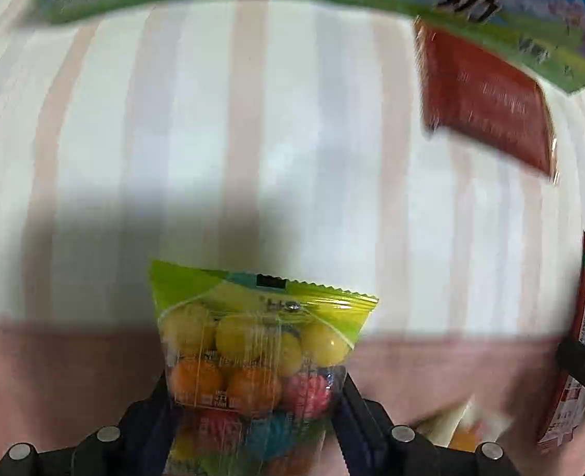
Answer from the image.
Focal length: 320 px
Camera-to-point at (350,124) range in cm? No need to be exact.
around 13 centimeters

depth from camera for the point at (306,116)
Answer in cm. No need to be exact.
around 13 centimeters

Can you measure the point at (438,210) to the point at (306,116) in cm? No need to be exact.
around 7 centimeters

